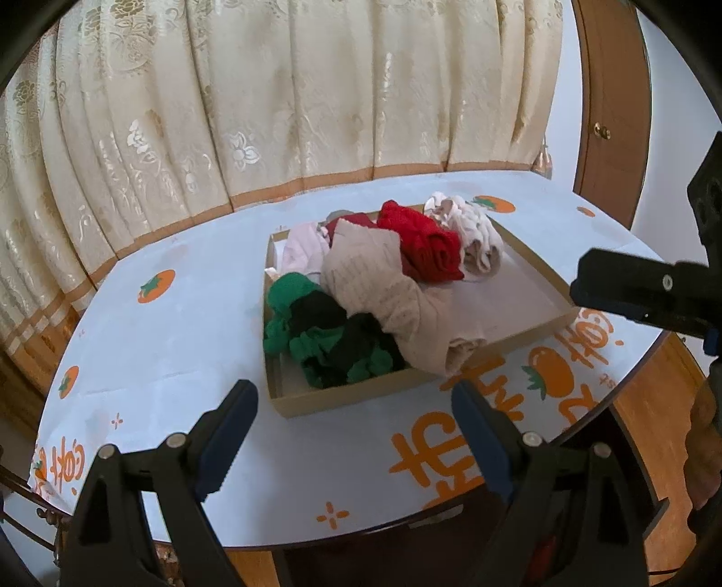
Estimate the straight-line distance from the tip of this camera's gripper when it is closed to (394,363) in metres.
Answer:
0.072

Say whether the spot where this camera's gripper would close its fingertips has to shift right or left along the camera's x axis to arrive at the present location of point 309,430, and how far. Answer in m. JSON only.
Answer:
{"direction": "left", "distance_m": 0.033}

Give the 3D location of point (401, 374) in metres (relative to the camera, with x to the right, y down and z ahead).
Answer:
(0.035, 0.047, 0.191)

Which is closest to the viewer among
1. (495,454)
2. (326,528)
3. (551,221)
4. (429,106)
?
(495,454)

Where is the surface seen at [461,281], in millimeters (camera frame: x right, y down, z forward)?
(122, -31, 295)

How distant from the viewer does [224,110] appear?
378 millimetres

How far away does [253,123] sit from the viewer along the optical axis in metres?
0.420

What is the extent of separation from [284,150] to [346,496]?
22.38 inches

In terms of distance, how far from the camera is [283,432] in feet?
0.634

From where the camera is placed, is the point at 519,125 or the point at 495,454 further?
the point at 519,125

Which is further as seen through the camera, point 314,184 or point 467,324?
point 314,184

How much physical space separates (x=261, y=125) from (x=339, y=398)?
1.668ft

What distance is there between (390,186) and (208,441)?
564 mm

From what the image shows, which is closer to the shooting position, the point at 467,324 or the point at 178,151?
the point at 467,324

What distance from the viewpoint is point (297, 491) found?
157 millimetres

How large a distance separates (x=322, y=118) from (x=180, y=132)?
284 millimetres

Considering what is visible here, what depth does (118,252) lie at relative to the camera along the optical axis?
488 millimetres

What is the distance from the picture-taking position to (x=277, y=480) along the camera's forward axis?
0.164 metres

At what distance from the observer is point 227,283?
0.346 m

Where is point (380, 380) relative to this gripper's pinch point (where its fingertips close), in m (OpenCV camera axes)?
(0.020, 0.016, 0.060)

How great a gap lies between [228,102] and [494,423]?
0.584m

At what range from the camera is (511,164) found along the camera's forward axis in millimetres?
604

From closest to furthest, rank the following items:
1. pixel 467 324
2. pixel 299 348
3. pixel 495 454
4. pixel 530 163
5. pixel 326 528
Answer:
pixel 495 454 → pixel 326 528 → pixel 299 348 → pixel 467 324 → pixel 530 163

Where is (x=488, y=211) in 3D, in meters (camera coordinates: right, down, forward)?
(0.235, -0.168, 0.418)

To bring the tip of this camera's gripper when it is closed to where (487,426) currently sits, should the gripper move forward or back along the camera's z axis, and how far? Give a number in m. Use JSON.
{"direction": "back", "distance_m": 0.056}

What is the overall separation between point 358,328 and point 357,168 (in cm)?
48.7

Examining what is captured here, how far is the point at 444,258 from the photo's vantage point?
0.256 metres
